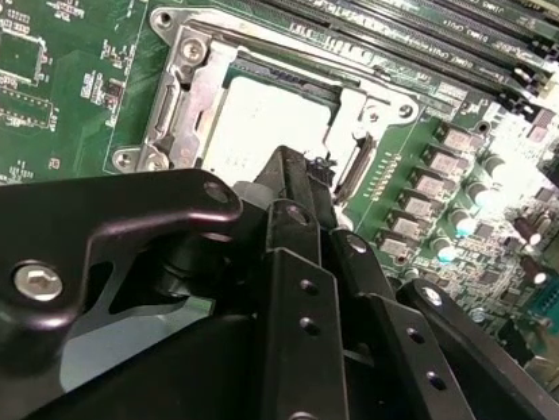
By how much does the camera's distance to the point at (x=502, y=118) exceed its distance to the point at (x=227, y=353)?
With the point at (x=227, y=353) set to zero depth, the point at (x=502, y=118) sits at 12.7 cm.
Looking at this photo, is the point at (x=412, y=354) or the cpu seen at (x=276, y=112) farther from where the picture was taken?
Of the two, the point at (x=412, y=354) and the cpu seen at (x=276, y=112), the farther is the cpu seen at (x=276, y=112).
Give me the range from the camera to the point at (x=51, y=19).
The point at (x=51, y=19) is at a depth of 17.9 cm.
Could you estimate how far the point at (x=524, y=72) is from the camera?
The distance from the camera to the point at (x=524, y=72) is 19.2 cm.
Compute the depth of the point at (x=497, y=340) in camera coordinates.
The camera depth at the point at (x=497, y=340) is 26.5 cm.
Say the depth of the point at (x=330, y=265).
The camera depth at the point at (x=330, y=265) is 12.1 cm.
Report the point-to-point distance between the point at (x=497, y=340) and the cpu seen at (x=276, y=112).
The straight-line distance between the point at (x=497, y=340) and the cpu seen at (x=276, y=112) is 16.4 cm.
